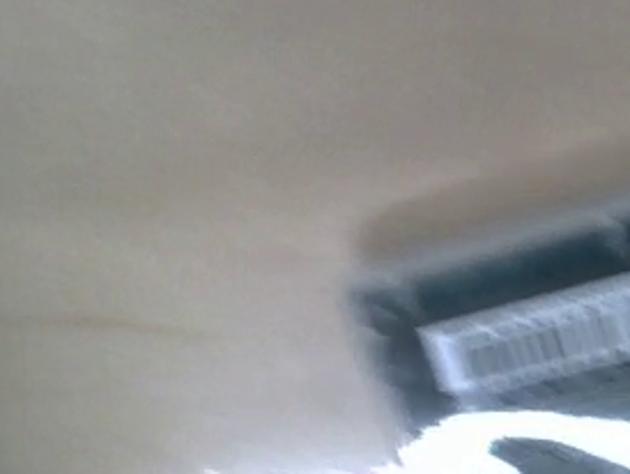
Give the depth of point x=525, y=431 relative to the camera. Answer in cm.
Approximately 13.4 centimeters
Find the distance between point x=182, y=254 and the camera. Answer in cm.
Approximately 14.2 centimeters
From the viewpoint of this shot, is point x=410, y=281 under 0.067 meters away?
Nope
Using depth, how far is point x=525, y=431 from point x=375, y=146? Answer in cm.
Approximately 4.9 centimeters
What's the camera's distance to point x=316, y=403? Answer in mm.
Approximately 143 millimeters
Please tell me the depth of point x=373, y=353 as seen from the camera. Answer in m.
Approximately 0.137 meters
